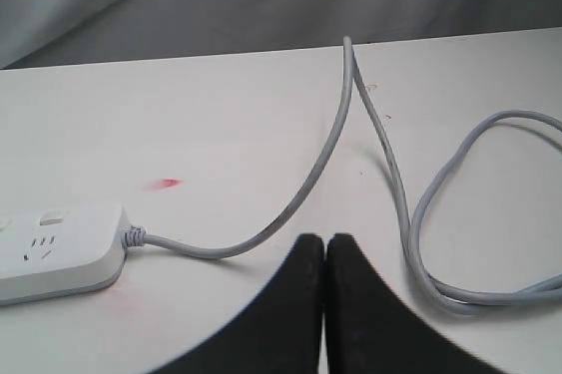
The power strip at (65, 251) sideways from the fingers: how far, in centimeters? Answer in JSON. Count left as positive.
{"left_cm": 17.2}
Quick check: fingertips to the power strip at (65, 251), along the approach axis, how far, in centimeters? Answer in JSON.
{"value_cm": 19.6}
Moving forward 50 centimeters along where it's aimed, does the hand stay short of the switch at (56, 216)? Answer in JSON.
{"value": false}
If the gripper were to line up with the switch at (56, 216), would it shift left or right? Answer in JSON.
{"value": "left"}
